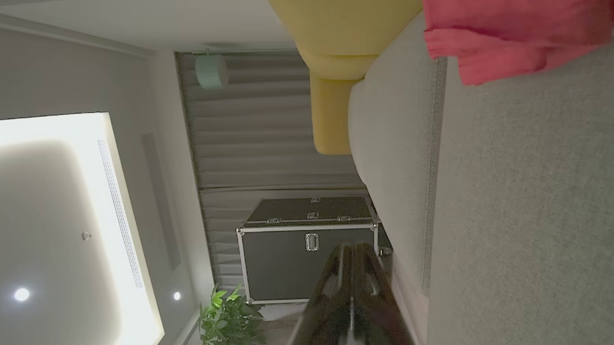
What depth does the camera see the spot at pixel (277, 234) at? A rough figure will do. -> About 9 ft
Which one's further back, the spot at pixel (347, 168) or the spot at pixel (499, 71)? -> The spot at pixel (347, 168)
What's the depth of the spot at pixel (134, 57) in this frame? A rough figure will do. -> About 11 ft
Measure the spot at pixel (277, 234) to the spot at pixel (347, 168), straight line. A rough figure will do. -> About 4 ft
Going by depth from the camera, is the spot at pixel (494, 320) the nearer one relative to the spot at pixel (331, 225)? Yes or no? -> Yes
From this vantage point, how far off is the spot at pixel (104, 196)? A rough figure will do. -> About 10 ft
